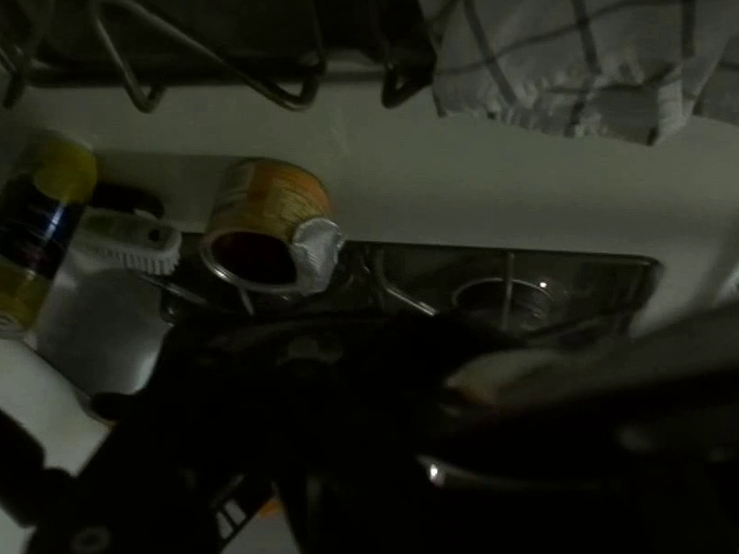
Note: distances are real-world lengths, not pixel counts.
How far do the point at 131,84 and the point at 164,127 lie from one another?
0.054 m

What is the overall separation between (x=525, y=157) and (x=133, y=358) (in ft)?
1.434

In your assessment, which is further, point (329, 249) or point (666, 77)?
point (329, 249)

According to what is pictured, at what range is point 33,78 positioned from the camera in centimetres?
42.0

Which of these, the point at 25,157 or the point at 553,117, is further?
the point at 25,157

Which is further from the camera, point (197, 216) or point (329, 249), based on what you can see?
point (197, 216)

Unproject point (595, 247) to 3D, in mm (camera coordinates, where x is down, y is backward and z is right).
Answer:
(-22, -505, 163)

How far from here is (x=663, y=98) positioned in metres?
0.307

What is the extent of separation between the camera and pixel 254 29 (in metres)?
0.369

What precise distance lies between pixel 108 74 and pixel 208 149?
8.5cm

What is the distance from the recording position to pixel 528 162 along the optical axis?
438 millimetres

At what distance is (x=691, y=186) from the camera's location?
1.436ft

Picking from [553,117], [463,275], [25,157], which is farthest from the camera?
[463,275]

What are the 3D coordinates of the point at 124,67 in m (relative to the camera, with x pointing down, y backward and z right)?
(-0.128, -0.393, -0.150)

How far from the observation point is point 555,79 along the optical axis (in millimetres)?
303

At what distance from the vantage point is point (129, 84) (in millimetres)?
398

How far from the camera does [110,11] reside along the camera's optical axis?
366mm

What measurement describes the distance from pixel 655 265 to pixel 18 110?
1.554 feet

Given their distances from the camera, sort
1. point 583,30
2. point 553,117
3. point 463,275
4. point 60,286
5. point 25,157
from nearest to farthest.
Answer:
point 583,30 → point 553,117 → point 25,157 → point 463,275 → point 60,286

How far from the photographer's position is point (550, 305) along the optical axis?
23.11 inches

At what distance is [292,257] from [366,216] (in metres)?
0.084

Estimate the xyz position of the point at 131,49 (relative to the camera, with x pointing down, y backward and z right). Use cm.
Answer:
(-13.8, -38.9, -14.4)

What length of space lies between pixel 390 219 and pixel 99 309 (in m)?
0.328
